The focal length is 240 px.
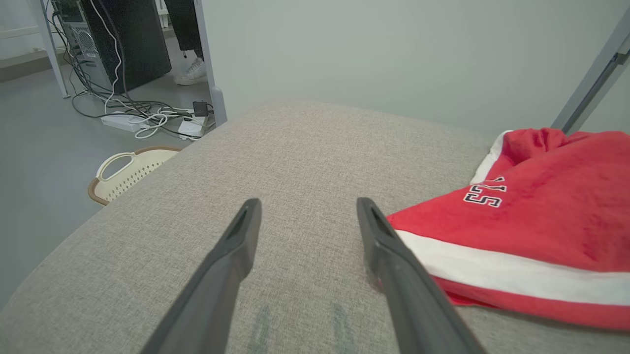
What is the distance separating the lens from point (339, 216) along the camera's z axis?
0.211 m

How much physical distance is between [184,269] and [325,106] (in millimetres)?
348

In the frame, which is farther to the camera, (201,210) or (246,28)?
(246,28)

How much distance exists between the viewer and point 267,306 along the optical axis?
0.156 metres

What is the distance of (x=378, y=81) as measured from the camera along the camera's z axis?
2.102ft

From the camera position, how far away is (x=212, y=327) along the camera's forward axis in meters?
0.059

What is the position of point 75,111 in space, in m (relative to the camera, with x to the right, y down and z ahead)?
(-1.340, -0.426, 1.276)

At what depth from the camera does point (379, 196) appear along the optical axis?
0.762 ft

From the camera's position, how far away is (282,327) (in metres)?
0.147

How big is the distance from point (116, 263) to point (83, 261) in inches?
1.16

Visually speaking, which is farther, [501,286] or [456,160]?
[456,160]

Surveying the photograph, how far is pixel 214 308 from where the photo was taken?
6.1cm

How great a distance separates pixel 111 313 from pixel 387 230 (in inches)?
7.27

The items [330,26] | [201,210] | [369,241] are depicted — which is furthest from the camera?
[330,26]

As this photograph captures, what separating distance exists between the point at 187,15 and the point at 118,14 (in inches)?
13.00

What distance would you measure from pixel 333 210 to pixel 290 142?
0.133 meters

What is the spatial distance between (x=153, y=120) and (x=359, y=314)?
1327 mm

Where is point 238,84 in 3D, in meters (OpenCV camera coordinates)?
(-0.253, -0.339, 0.787)

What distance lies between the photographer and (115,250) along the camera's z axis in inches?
7.38

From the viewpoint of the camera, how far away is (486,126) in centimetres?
61.7

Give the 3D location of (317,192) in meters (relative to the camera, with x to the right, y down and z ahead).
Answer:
(0.001, 0.005, 0.235)

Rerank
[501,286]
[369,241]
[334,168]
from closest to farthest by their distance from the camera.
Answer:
[369,241] < [501,286] < [334,168]
